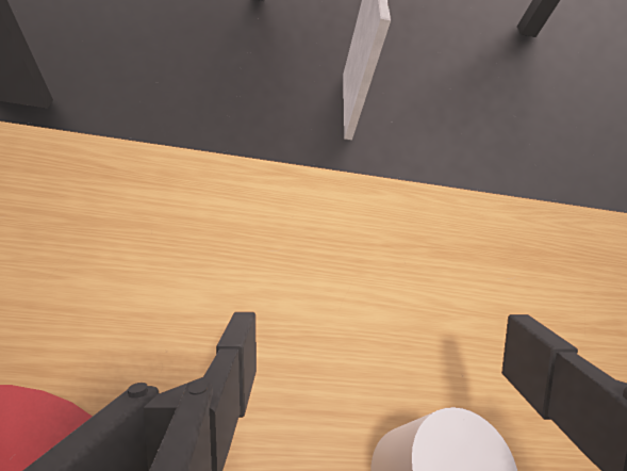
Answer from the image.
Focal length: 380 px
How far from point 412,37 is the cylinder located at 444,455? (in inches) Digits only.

96.7

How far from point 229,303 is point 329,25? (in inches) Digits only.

89.3

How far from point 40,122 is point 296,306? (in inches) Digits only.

62.0

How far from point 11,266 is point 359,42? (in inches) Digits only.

62.0

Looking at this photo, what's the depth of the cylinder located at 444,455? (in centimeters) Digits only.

13.1

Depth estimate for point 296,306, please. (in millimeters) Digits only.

205

